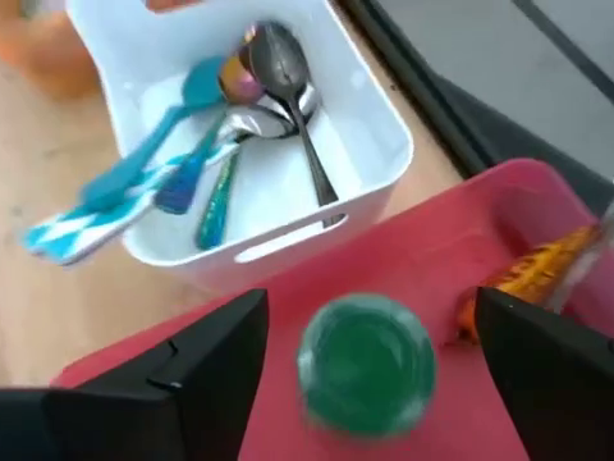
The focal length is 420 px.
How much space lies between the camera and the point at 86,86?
0.31 meters

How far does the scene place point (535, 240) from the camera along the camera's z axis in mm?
227

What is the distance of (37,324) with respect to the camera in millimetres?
252

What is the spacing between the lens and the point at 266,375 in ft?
0.76

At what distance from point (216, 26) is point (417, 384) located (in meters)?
0.27

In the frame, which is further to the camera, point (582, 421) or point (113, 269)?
point (113, 269)

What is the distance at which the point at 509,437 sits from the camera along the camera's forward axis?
0.694 feet

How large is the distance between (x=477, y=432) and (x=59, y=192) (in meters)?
0.30

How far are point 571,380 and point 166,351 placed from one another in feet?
0.23

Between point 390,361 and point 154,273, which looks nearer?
point 390,361

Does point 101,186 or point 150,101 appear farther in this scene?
point 150,101

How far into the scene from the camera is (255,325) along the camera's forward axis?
0.09m

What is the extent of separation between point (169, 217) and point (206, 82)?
4.27 inches

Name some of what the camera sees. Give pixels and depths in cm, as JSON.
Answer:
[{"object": "green-lidded jar", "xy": [366, 359], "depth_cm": 12.7}, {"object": "white utensil bin", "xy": [366, 128], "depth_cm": 23.9}, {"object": "red bin", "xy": [534, 219], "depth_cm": 21.8}]

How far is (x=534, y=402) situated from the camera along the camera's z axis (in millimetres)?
79

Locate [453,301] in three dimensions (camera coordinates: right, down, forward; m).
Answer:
(0.088, 0.042, 0.242)

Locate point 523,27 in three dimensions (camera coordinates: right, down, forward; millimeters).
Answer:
(815, -761, 1501)

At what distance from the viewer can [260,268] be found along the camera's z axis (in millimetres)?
203
